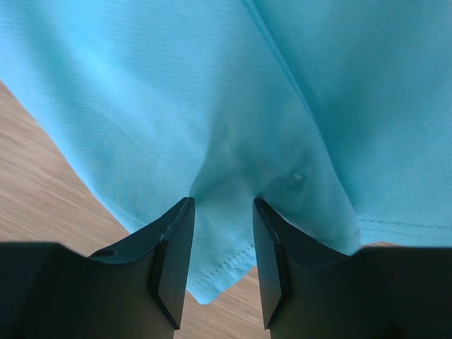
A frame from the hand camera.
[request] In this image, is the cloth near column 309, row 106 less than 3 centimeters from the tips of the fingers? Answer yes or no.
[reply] no
